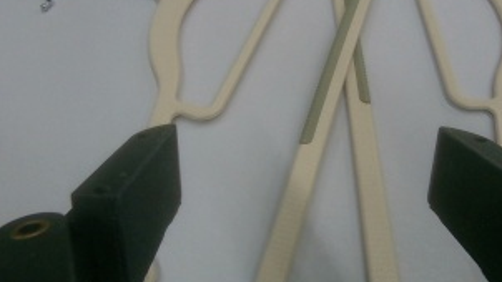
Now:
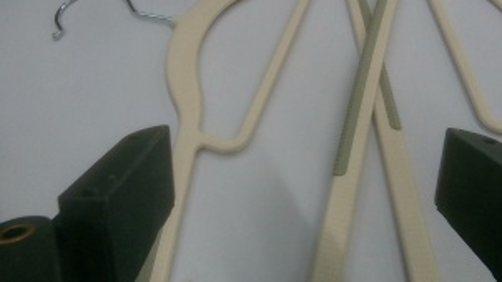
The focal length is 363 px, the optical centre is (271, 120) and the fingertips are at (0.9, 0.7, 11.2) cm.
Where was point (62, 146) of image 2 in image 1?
[47, 113]
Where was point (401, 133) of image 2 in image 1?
[370, 106]
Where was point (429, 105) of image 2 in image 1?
[400, 81]
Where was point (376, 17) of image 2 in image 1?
out of view
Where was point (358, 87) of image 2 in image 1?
[331, 60]
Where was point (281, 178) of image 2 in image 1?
[251, 144]
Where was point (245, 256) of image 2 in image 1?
[212, 214]
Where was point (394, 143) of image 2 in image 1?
[362, 115]
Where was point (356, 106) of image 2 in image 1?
[327, 80]
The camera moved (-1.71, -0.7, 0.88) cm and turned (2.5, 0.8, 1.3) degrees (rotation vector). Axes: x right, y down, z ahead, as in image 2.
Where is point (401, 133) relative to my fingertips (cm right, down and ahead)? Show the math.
In image 1: (370, 106)
Lens distortion: small
Without the rotation = (370, 106) rotated by (-2.5, -0.8, -1.3) degrees = (364, 120)
Shift in x = 364 - 401 = -37 px
Pixels from centre = 364 - 271 = 93 px
Depth = (focal length × move right - pixels from centre × move ahead) / shift = (363 × (-1.71) - 93 × 0.88) / (-37) = (-620.73 - 81.84) / (-37) = -702.57 / (-37) = 19.0 cm
Right of the camera = (x - centre x) × depth / focal length = (401 - 271) × 19.0 / 363 = 6.8 cm
Down from the camera = (y - centre y) × depth / focal length = (133 - 120) × 19.0 / 363 = 0.7 cm
Offset = (right, down, depth) - fingertips = (6.8, 0.7, 19.0) - (0.9, 0.7, 11.2) = (5.9, 0.0, 7.8) cm
Would the fingertips close on that exact spot? no
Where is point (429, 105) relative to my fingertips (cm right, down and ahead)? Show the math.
In image 1: (400, 81)
Lens distortion: small
Without the rotation = (400, 81) rotated by (-2.5, -0.8, -1.3) degrees = (393, 94)
Shift in x = 393 - 429 = -36 px
Pixels from centre = 393 - 271 = 122 px
Depth = (focal length × move right - pixels from centre × move ahead) / shift = (363 × (-1.71) - 122 × 0.88) / (-36) = (-620.73 - 107.36) / (-36) = -728.09 / (-36) = 20.2 cm
Right of the camera = (x - centre x) × depth / focal length = (429 - 271) × 20.2 / 363 = 8.8 cm
Down from the camera = (y - centre y) × depth / focal length = (105 - 120) × 20.2 / 363 = -0.8 cm
Offset = (right, down, depth) - fingertips = (8.8, -0.8, 20.2) - (0.9, 0.7, 11.2) = (7.9, -1.5, 9.0) cm
Would the fingertips close on that exact spot? no
